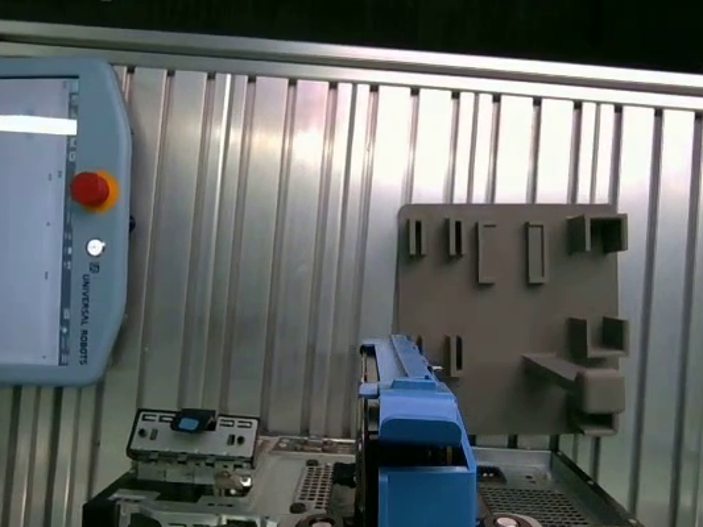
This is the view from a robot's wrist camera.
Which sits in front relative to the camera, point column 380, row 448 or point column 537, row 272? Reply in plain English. Point column 380, row 448 is closest.
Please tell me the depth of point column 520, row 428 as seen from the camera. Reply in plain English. I'd say 48.3cm.
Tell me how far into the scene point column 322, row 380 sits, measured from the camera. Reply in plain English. Roughly 49.8cm from the viewpoint.
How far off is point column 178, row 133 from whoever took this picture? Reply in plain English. Estimated at 50.9cm.
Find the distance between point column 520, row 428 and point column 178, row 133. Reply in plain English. That's roughly 43.1cm.
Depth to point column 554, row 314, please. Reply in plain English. Around 48.2cm.
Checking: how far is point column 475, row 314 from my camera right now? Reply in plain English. Close to 48.5cm.
